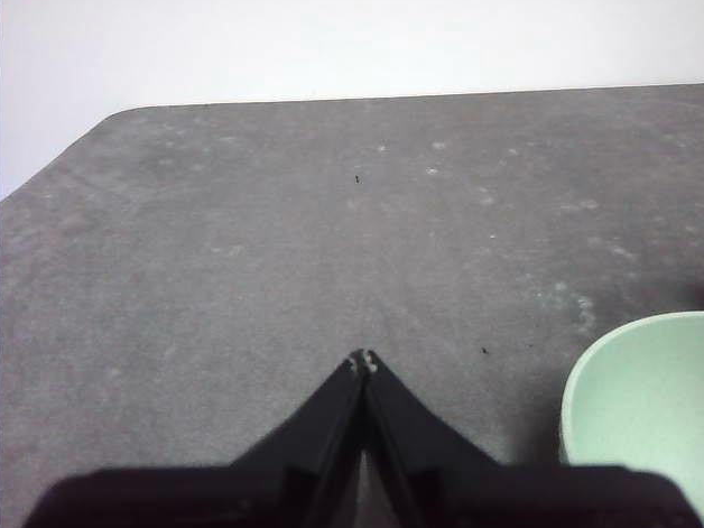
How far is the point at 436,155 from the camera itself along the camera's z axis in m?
0.57

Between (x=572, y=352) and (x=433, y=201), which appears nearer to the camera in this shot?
(x=572, y=352)

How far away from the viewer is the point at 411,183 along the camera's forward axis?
50.9cm

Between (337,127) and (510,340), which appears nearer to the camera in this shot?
(510,340)

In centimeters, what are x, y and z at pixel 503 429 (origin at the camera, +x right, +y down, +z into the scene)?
(7.7, 8.4, 25.8)

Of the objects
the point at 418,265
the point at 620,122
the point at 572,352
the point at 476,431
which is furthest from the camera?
the point at 620,122

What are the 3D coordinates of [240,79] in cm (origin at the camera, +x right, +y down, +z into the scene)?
(-16.1, -26.8, 74.3)

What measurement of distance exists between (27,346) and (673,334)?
0.36m

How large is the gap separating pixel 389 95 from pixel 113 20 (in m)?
0.39

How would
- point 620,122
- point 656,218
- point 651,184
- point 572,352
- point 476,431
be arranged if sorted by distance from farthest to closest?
point 620,122 > point 651,184 > point 656,218 > point 572,352 > point 476,431

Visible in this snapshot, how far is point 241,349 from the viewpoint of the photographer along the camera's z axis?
31.8 cm

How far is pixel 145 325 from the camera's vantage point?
343 millimetres

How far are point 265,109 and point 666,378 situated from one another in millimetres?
649

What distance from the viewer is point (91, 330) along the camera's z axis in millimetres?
342

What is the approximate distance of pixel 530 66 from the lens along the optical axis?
73.8 centimetres

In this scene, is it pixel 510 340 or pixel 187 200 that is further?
pixel 187 200

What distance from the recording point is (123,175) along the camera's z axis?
0.56 metres

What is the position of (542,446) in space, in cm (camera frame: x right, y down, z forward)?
(9.3, 9.0, 24.8)

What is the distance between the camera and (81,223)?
1.542 ft

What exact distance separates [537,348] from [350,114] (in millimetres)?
488

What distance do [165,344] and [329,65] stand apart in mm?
537

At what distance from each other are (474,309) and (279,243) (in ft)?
0.56

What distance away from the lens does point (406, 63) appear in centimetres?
73.4
